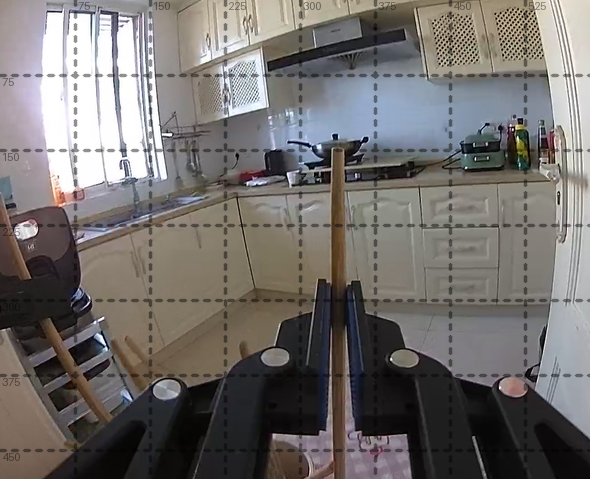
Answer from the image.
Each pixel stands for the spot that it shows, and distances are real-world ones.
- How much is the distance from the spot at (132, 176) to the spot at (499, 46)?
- approx 2.40 m
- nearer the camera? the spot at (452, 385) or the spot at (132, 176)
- Closer: the spot at (452, 385)
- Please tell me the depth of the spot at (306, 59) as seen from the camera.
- Its depth is about 1.85 m.
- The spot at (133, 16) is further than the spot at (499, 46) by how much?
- Roughly 0.71 m farther from the camera.
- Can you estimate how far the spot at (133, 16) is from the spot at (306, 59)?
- They're about 1.54 m apart.
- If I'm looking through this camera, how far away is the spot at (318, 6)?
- I'd estimate 1.75 m.
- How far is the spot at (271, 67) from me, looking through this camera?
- Its depth is about 1.97 m.
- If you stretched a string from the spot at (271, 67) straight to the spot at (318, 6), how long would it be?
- I get 0.48 m.
